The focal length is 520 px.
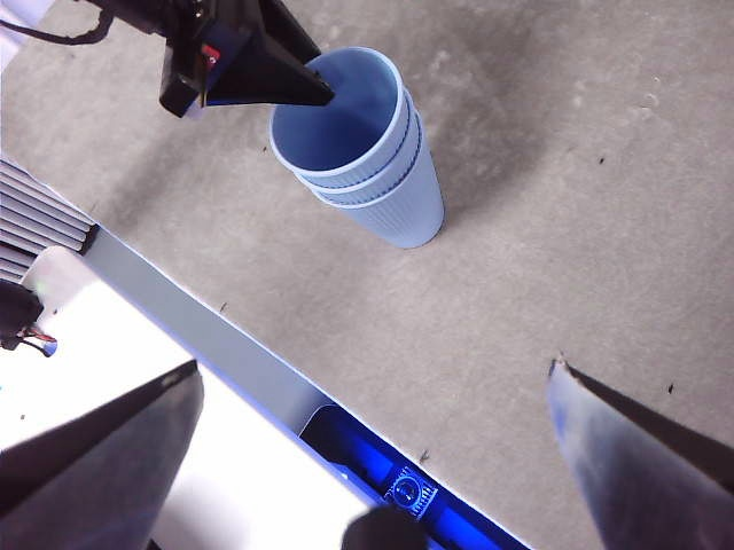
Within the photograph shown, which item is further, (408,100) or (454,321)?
(454,321)

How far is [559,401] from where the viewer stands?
0.126 m

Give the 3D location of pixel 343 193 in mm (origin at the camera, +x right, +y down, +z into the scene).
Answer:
(-19, -46, 292)

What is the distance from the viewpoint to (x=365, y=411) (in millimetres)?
382

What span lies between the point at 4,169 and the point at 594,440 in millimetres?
1651

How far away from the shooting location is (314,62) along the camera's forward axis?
0.304 metres

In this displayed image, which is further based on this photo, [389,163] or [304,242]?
[304,242]

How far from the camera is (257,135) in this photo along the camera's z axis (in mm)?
508

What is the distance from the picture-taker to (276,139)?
11.59 inches

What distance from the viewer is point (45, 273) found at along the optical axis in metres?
0.559

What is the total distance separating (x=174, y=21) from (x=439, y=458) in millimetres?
308

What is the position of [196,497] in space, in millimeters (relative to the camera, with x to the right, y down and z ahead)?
(-139, 174, 403)

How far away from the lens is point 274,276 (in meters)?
0.449

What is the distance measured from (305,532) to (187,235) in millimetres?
289

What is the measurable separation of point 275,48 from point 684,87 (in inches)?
11.40

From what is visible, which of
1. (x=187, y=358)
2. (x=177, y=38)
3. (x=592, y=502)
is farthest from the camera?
(x=187, y=358)

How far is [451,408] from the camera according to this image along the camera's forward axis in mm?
360

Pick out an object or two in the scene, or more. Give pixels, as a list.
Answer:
- pale edge strip (219, 332)
